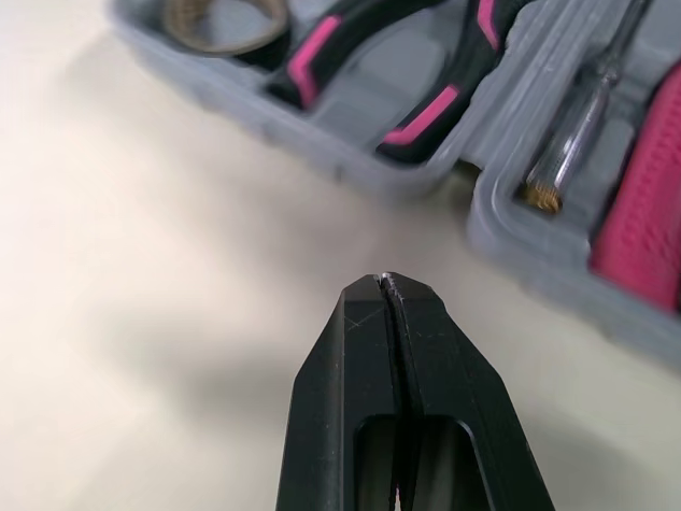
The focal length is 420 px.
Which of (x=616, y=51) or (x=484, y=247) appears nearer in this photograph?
(x=484, y=247)

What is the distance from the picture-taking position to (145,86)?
0.473 feet

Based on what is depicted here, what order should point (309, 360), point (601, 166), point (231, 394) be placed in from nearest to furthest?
point (309, 360) < point (231, 394) < point (601, 166)

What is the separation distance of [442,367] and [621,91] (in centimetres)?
13.4

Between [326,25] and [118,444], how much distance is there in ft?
0.465

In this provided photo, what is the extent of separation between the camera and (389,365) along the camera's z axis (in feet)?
0.208

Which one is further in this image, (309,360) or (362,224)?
(362,224)

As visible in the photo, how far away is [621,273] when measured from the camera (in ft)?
0.375

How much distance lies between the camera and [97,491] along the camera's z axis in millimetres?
101

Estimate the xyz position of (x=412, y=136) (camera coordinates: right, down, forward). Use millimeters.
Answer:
(22, -36, 128)

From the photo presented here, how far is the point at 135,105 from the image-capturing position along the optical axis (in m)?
0.142

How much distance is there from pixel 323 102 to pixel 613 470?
0.435 feet

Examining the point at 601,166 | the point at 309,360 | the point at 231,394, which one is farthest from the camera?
the point at 601,166

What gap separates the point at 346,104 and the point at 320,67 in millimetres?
17

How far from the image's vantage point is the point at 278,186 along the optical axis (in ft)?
0.439

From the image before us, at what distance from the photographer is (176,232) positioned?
127 mm

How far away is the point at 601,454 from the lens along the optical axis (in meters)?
0.109

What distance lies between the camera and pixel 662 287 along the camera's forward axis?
0.361 ft

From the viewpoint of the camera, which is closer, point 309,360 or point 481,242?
point 309,360

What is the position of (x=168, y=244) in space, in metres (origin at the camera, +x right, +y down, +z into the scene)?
(-0.051, -0.003, 0.125)

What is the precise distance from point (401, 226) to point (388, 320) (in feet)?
0.200

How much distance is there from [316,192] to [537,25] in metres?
0.101

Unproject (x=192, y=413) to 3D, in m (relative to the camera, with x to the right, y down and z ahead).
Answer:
(-0.038, 0.041, 0.108)
